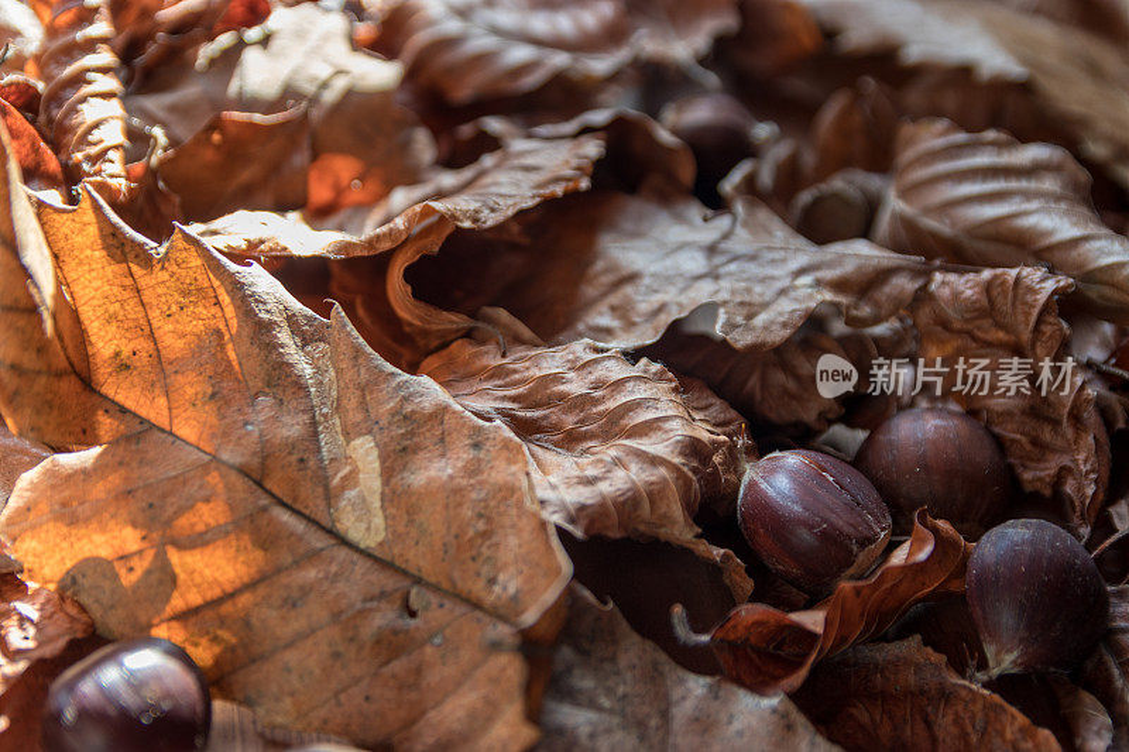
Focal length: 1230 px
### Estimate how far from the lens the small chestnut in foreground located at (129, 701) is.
17.7cm

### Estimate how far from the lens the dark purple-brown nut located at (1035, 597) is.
20.2cm

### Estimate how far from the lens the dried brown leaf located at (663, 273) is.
25.0cm

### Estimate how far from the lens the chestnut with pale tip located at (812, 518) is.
21.2cm

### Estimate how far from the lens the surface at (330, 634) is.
18.5cm

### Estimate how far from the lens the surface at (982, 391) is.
24.2cm

